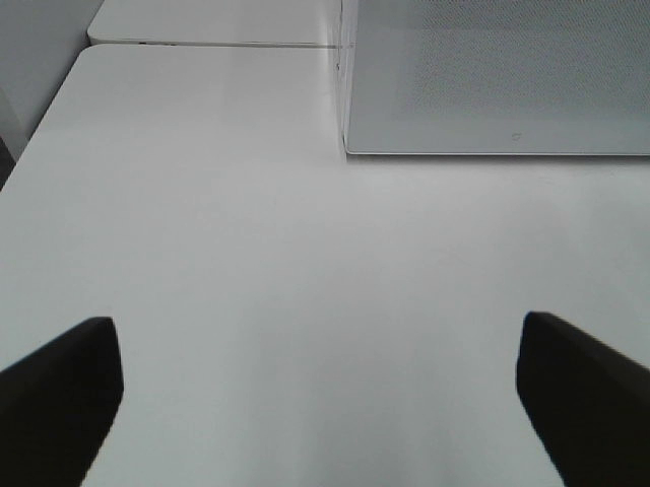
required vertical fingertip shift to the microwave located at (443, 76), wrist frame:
1.4 in up.
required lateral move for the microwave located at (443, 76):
Right.
